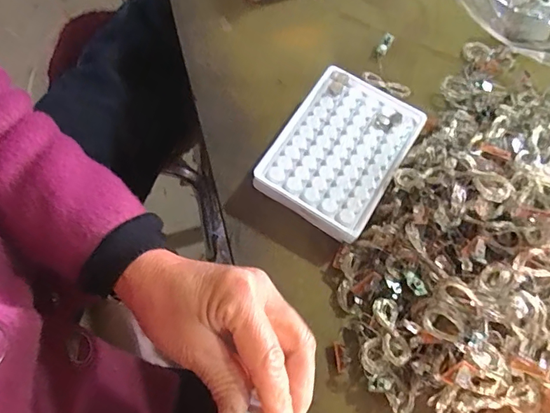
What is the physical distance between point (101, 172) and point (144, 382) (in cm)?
22.4

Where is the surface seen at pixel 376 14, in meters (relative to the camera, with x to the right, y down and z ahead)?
(0.102, -0.195, 0.475)

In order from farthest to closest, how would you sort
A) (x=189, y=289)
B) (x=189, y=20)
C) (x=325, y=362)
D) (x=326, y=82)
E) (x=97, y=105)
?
1. (x=97, y=105)
2. (x=189, y=20)
3. (x=326, y=82)
4. (x=325, y=362)
5. (x=189, y=289)

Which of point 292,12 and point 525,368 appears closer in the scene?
point 525,368

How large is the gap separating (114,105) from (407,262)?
386 mm

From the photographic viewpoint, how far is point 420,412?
328 millimetres

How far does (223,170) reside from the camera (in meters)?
0.39

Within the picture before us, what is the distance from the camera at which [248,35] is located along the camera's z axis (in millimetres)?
451

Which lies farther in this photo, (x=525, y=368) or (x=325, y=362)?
(x=325, y=362)

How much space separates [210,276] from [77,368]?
213 millimetres

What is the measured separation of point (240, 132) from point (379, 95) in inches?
4.87

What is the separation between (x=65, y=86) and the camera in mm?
533

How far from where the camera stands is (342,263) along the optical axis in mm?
353

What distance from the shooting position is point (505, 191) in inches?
12.82

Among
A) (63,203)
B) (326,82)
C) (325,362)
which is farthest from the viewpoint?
(326,82)

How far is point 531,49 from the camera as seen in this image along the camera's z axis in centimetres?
43.4

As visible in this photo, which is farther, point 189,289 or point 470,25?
point 470,25

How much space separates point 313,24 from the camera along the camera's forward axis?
0.46m

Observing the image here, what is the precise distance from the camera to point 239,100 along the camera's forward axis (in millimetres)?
418

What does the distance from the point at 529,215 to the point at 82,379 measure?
38.6cm

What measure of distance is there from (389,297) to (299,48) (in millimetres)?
250

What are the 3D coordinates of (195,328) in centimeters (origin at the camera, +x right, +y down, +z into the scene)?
(-4.7, 7.1, 26.1)

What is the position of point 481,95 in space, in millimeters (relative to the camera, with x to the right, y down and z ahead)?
(186, -101, 427)
